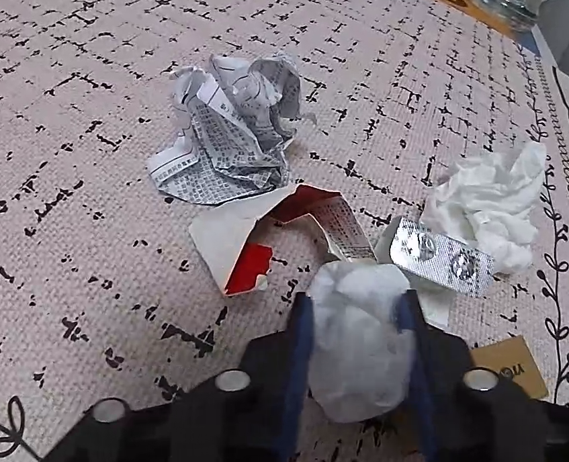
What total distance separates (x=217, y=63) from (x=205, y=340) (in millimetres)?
96

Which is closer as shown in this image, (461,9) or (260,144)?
(260,144)

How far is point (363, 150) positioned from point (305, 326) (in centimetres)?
13.4

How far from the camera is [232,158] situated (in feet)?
0.52

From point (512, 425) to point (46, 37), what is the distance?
295 mm

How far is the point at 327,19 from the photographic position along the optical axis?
312 millimetres

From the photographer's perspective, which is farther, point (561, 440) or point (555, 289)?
point (555, 289)

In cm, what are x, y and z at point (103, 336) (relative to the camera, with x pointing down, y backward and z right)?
(3.6, -12.7, -6.2)

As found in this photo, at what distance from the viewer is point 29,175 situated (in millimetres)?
155

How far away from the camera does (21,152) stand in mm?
160

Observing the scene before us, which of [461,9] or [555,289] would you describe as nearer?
[555,289]

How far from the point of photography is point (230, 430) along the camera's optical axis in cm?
7.2

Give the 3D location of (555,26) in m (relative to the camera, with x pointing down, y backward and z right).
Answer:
(-0.462, -0.701, 0.599)

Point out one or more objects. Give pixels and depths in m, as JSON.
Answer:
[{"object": "silver blister pack", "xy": [441, 256], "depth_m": 0.140}, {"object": "small brown cardboard box", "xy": [511, 364], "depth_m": 0.117}, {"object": "crumpled white tissue", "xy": [360, 346], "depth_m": 0.111}, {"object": "crumpled newspaper ball", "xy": [232, 132], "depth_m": 0.144}]

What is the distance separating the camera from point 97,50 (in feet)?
0.71

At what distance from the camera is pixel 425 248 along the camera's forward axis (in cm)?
14.0

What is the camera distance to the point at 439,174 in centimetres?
22.0

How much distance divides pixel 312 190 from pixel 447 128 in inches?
6.39
